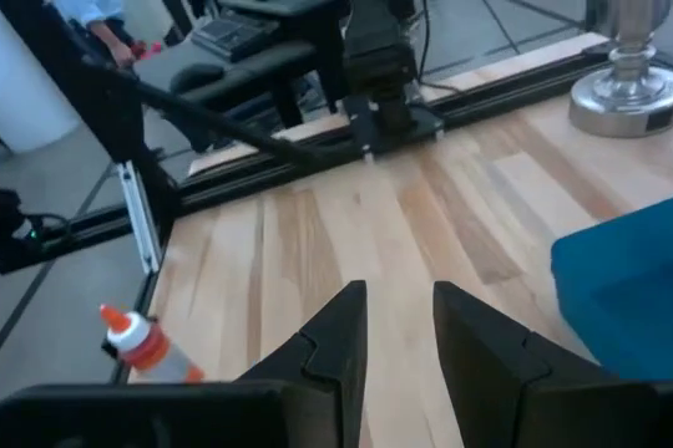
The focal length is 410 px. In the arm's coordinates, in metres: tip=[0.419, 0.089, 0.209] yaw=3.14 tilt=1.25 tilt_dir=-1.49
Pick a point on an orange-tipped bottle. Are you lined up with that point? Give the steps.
Orange-tipped bottle: at (151, 354)
Going straight down, the gripper lands: below the image
Error right in the image ≈ -0.224 m
Error up in the image ≈ 0.113 m
Image right, in the arm's axes = (cos(yaw), sin(yaw)) = (cos(3.14), sin(3.14)) = (-1.000, 0.002)
Image up, in the arm's axes = (-sin(yaw), cos(yaw)) = (-0.002, -1.000)
Move = error right * image right + error up * image up = -0.224 * (-1.000, 0.002) + 0.113 * (-0.002, -1.000) = (0.224, -0.113) m
Target = tip + move = (0.419, 0.089) + (0.224, -0.113) = (0.643, -0.024) m
Distance to move = sqrt(0.224^2 + (-0.113)^2) = 0.251 m
Lined up (within 0.02 m)? 0.251 >= 0.02, so no
